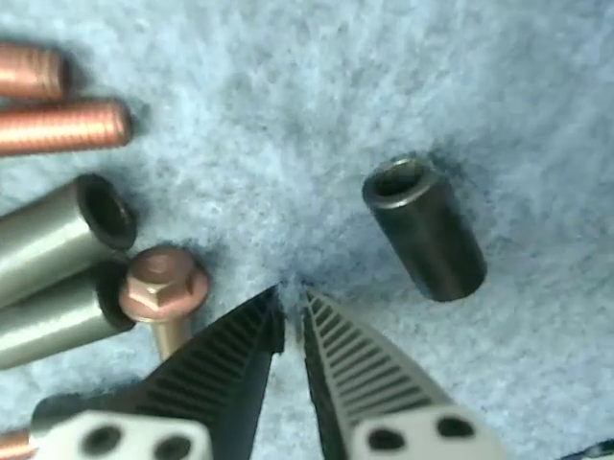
Report the depth value at the short black cylindrical sleeve near (426, 228). -> 9.0 cm
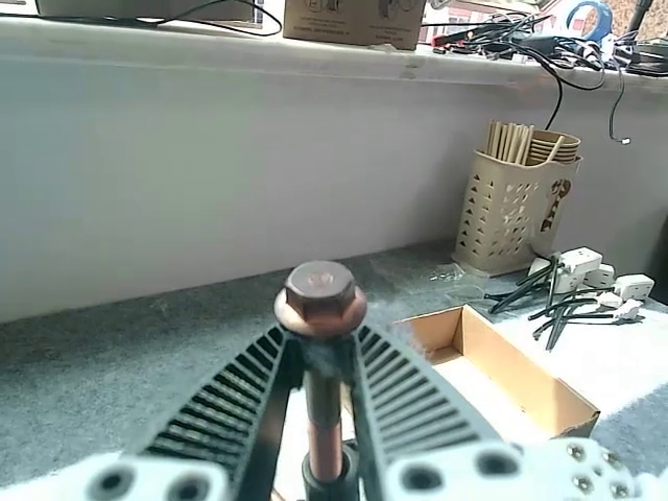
Report the depth value at the copper bolt near (321, 299). -> 11.6 cm
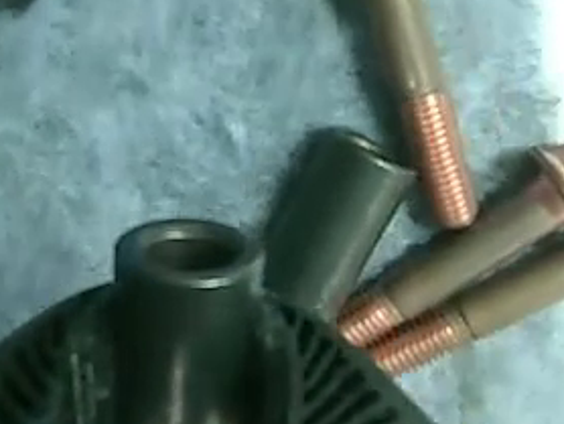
Report the depth value at the surface at (203, 5). -> 15.6 cm
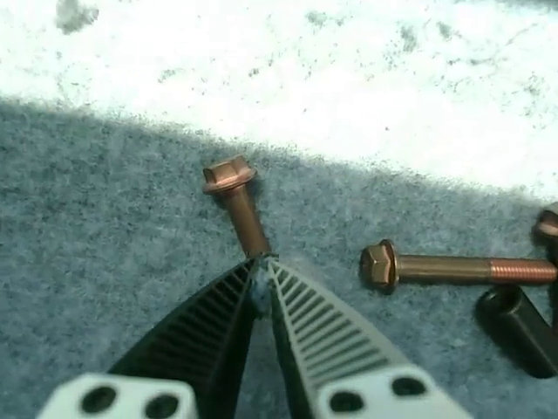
Report the depth value at the surface at (152, 295). -> 15.7 cm
